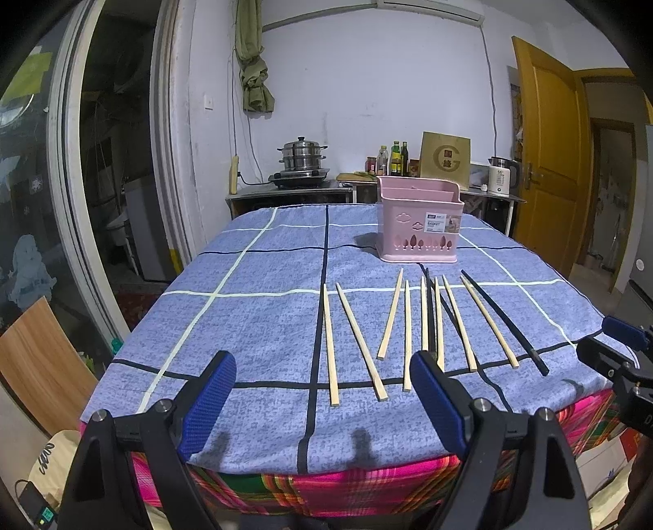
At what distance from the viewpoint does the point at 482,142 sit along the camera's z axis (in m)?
1.368

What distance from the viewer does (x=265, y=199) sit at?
1.508 m

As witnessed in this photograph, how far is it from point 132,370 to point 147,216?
5.631 ft

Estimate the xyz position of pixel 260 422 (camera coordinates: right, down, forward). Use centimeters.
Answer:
(-5.1, 11.0, 17.5)

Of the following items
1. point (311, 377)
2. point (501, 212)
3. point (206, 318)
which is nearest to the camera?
point (311, 377)

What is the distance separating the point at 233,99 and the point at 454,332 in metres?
1.742

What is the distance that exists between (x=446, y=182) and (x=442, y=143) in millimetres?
962

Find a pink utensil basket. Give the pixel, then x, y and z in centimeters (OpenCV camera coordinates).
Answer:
(418,237), at (16.1, -8.2, 40.0)

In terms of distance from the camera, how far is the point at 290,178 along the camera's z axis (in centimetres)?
131.8

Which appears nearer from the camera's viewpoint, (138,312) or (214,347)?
(214,347)

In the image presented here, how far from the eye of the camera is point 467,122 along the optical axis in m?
1.325

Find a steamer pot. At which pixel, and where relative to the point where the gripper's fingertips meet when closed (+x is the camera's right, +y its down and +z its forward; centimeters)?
(302, 157), offset (-12.7, -80.4, 123.6)

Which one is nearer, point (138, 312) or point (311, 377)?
point (311, 377)

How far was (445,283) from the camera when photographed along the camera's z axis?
344 mm

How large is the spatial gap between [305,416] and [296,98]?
6.324ft

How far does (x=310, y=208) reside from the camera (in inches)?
29.08

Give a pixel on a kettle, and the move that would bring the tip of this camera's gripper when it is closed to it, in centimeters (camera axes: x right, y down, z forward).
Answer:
(502, 175), offset (105.2, -67.9, 96.1)

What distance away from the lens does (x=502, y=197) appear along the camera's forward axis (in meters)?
1.136

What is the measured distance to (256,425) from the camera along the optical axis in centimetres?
17.3

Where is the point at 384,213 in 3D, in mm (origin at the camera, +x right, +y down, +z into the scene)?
(100, -120, 395)

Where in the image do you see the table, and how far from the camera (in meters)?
[245,310], 0.313 meters
